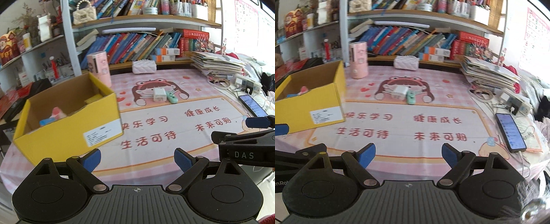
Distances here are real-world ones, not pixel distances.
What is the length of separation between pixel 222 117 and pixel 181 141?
174 mm

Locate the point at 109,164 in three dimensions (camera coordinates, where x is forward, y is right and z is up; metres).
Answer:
(0.253, -0.060, -0.095)

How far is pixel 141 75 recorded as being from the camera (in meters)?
0.627

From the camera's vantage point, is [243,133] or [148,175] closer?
[148,175]

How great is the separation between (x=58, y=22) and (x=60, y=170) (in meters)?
0.859

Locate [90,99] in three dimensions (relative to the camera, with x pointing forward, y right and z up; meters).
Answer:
(0.311, -0.121, 0.051)

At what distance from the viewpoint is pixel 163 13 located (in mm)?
535

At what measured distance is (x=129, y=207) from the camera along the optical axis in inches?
1.85

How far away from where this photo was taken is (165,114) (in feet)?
1.217

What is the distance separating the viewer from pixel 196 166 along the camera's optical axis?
80mm

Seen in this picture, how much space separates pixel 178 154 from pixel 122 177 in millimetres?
149

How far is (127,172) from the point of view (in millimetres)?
237

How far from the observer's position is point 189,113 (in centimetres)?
36.4

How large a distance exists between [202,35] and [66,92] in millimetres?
885

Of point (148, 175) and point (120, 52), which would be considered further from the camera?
point (120, 52)

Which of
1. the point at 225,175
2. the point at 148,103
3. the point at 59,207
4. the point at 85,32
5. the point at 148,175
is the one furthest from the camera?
the point at 85,32

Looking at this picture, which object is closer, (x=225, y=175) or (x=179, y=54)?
(x=225, y=175)

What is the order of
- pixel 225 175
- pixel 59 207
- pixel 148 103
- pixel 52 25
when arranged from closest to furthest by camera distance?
pixel 59 207 < pixel 225 175 < pixel 148 103 < pixel 52 25

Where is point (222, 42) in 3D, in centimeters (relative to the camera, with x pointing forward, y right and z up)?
(59.2, 55.2, 49.8)

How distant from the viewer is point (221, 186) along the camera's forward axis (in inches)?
2.06

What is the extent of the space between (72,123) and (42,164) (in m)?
0.160

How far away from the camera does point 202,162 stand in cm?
8.4

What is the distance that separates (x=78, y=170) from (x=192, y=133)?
288 millimetres
